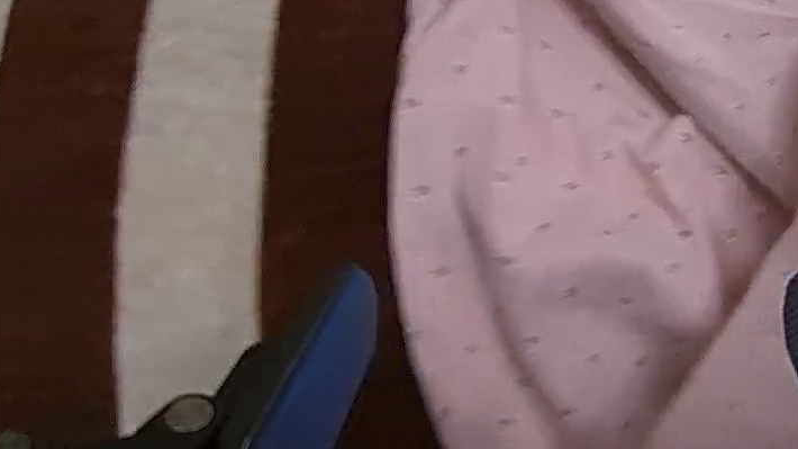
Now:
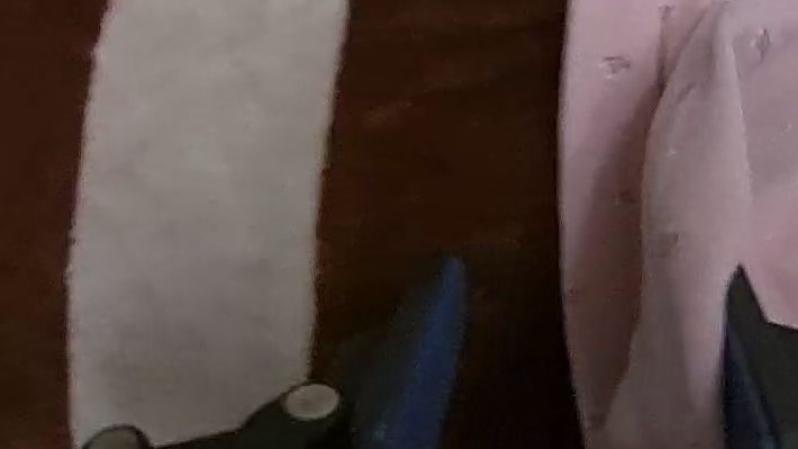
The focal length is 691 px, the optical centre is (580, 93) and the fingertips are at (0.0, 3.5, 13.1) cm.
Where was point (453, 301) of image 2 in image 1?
[340, 336]
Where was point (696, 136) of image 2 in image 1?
[485, 227]
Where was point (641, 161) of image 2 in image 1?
[450, 247]
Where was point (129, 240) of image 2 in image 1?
[150, 323]
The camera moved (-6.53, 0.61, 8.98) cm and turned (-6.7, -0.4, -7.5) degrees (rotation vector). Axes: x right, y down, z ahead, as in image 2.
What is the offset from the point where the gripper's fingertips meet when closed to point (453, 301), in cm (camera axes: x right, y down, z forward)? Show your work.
Match in image 1: (340, 336)
Lens distortion: too large to triangulate
Depth ~ 11.1 cm
Right of the camera ~ -2.1 cm
Down from the camera ~ 3.5 cm
From the fingertips = (right, down, depth) - fingertips = (-2.1, 3.5, 11.1) - (0.0, 3.5, 13.1) = (-2.1, 0.0, -2.0) cm
Would closing now pinch that exact spot? maybe
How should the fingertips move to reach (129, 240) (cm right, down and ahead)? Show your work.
Match in image 1: (150, 323)
Lens distortion: too large to triangulate
Depth ~ 12.5 cm
Right of the camera ~ -9.8 cm
Down from the camera ~ 3.2 cm
From the fingertips = (right, down, depth) - fingertips = (-9.8, 3.2, 12.5) - (0.0, 3.5, 13.1) = (-9.8, -0.3, -0.6) cm
Would closing now pinch that exact spot? no
